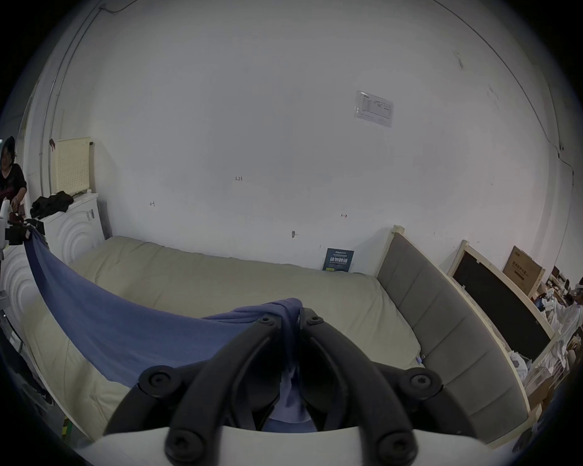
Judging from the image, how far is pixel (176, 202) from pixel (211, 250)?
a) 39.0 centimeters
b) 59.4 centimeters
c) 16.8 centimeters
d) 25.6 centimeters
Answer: a
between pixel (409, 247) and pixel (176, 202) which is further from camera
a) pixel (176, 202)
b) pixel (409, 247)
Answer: a
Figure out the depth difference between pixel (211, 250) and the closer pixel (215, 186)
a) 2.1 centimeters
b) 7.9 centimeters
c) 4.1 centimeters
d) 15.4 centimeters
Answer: d
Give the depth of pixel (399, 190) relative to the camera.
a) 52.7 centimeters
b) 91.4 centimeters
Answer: b
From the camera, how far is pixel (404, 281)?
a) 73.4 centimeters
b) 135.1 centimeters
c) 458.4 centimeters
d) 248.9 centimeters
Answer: a
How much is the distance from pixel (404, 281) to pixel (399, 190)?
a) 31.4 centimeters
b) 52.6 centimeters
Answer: b
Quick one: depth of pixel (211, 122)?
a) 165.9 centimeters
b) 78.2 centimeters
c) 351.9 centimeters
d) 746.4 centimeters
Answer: b
